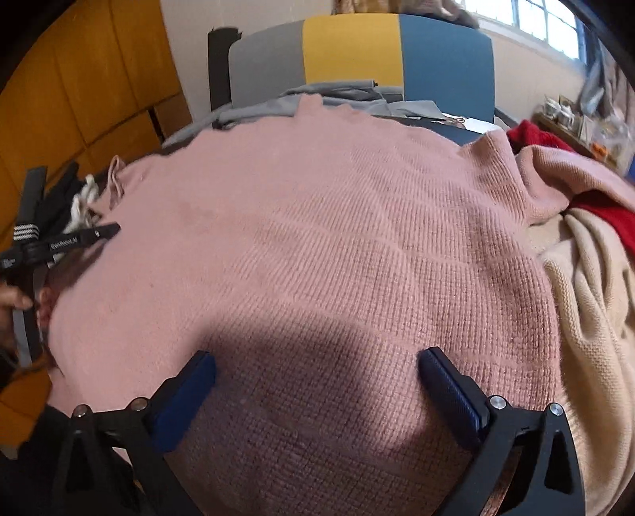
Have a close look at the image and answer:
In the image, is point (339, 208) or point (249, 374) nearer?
point (249, 374)

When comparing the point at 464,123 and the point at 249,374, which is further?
the point at 464,123

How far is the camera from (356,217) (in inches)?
7.06

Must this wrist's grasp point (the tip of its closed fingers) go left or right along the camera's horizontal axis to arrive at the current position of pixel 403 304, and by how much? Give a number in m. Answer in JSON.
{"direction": "right", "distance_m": 0.047}

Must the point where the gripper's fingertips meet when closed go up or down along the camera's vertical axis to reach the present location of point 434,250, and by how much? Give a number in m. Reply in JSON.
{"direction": "up", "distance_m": 0.055}

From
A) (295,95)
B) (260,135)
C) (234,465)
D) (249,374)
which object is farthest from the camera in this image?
(295,95)

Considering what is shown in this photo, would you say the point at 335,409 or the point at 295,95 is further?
the point at 295,95

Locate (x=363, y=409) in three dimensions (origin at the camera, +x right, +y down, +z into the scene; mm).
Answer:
(21, 60, 99)

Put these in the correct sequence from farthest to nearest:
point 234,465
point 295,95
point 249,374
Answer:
point 295,95
point 249,374
point 234,465

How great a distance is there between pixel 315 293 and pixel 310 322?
0.02 m

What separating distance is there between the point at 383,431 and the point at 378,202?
0.16m

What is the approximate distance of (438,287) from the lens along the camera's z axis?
0.14m

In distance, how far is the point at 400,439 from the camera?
8.8 cm

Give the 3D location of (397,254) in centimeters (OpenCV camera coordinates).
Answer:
(5.3, -1.5, 15.3)

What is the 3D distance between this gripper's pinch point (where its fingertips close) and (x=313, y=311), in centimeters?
1.9

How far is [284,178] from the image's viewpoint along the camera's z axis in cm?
23.1

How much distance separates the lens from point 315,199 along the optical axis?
0.20 meters

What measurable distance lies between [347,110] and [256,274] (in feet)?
1.24

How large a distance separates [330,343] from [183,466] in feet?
0.35

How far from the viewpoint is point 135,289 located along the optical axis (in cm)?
16.5

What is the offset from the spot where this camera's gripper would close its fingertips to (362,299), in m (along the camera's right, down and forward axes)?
(0.025, -0.024, 0.007)

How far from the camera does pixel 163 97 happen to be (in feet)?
2.99

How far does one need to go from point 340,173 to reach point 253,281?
0.14 meters

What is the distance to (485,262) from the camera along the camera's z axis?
0.451 ft

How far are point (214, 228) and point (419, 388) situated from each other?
195mm

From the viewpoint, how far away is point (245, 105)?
33.84 inches

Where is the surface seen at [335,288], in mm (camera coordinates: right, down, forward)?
(11, 6, 143)
